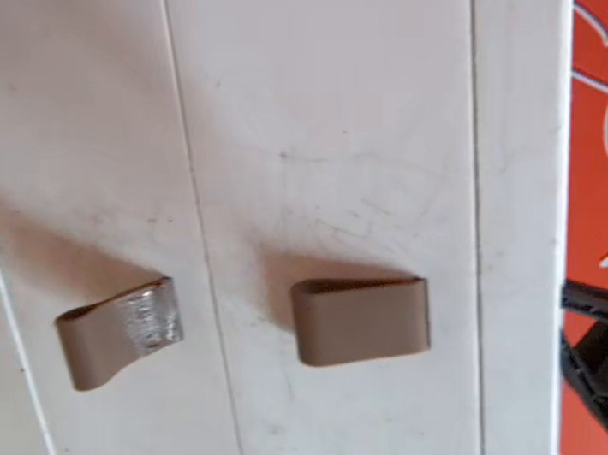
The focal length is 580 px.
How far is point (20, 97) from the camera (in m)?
0.168
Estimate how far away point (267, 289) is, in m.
0.169
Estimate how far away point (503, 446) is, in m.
0.167
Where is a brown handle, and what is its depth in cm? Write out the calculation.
Pixel: (358, 319)
Edge pixels: (294, 323), (427, 318)
Span in pixels = √((427 − 294)² + (323 − 318)²) = 133 px
True span ≈ 3.6 cm
Distance = focal length × true span / span in pixels = 580 × 3.6 / 133 = 15.7 cm
